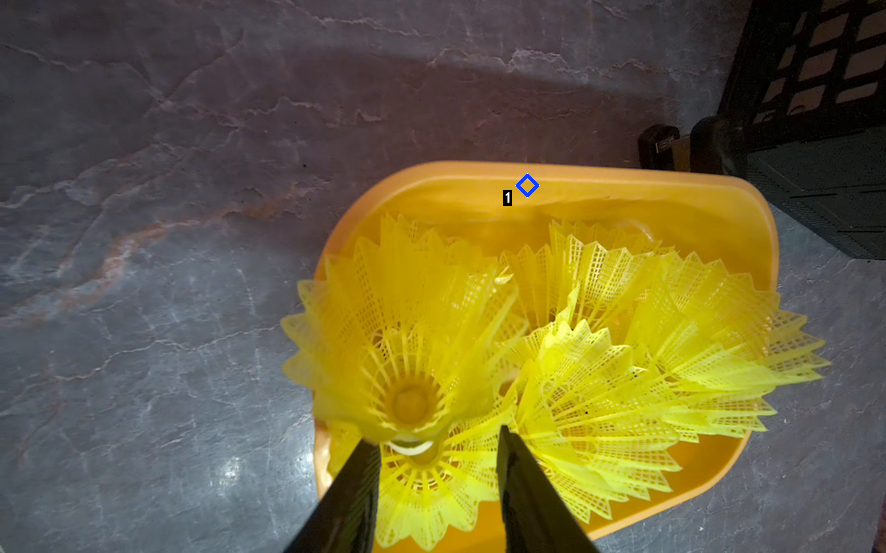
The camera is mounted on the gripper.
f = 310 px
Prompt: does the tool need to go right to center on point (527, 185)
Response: yes

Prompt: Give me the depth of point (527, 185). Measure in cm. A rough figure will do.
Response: 12 centimetres

